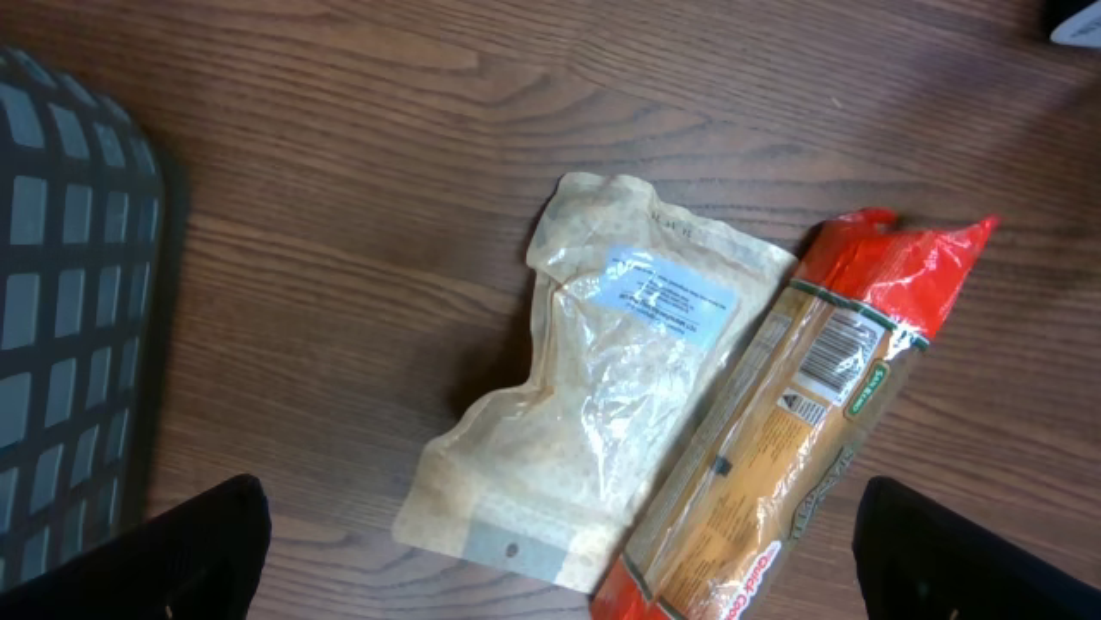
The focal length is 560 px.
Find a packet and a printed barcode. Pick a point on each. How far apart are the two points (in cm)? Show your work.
Packet: at (659, 283), depth ≈ 28.6 cm
Printed barcode: at (843, 350), depth ≈ 27.0 cm
Difference in the image plane ≈ 9.3 cm
Depth difference = 28.6 − 27.0 = 1.6 cm
Straight-line distance = √(difference in the image plane² + depth difference²) = √(9.3² + 1.6²) = 9.4 cm
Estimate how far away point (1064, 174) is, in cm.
31.9
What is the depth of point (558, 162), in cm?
31.2
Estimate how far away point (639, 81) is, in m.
0.308
